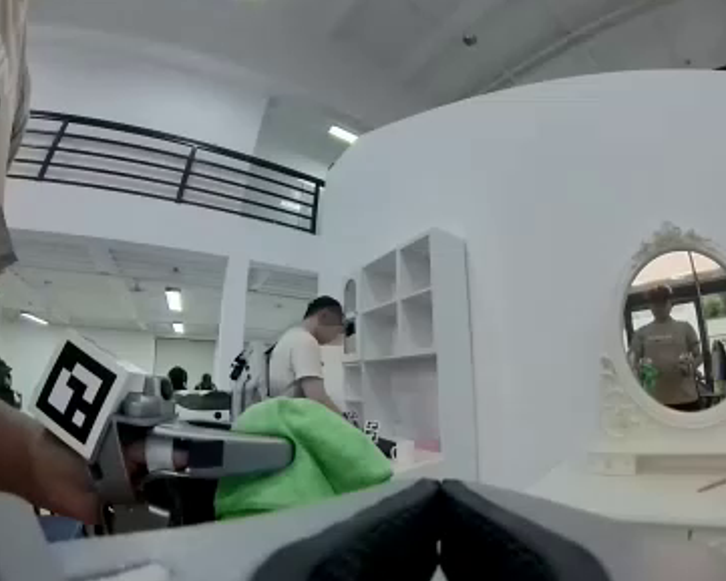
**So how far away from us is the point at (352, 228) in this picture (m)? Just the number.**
3.07

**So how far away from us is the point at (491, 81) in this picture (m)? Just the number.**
4.33

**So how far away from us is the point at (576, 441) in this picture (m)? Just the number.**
0.96

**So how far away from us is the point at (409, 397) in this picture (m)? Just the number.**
1.94

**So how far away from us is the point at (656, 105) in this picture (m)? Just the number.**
0.88

